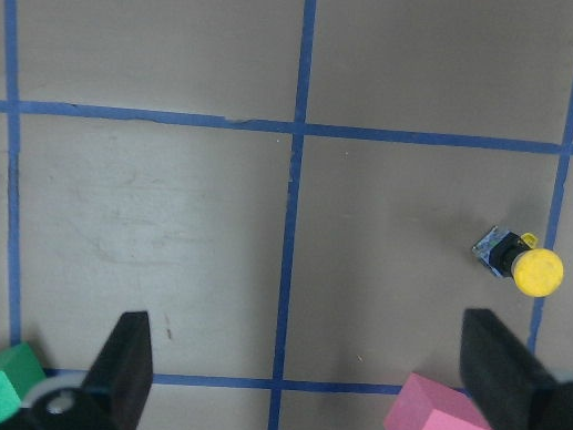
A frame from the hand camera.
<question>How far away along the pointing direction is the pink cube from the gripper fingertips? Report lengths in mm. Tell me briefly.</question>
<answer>The pink cube is 237 millimeters ahead.</answer>
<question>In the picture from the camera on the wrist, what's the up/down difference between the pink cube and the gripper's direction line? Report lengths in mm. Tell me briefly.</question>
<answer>You need 205 millimeters down.</answer>
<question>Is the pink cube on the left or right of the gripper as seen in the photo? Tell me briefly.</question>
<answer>Easy: right.</answer>
